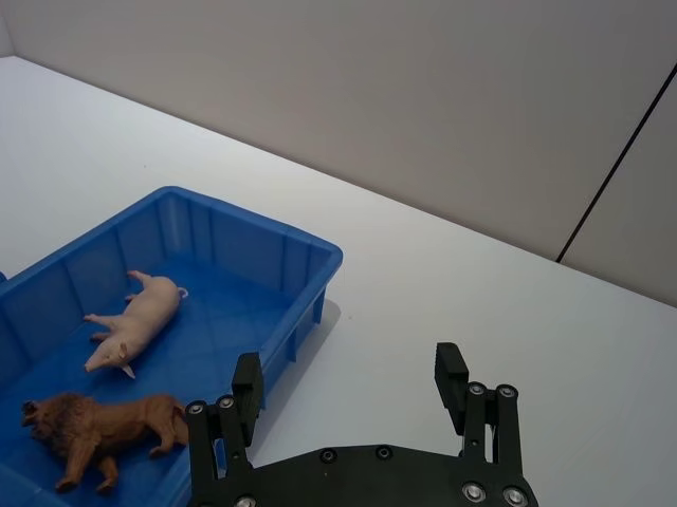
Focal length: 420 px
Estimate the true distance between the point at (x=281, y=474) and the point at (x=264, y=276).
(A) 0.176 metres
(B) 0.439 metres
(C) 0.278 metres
C
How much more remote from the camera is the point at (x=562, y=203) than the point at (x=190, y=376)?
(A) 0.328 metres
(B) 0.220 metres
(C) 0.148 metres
C
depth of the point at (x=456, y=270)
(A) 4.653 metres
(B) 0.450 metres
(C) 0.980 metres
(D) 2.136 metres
B
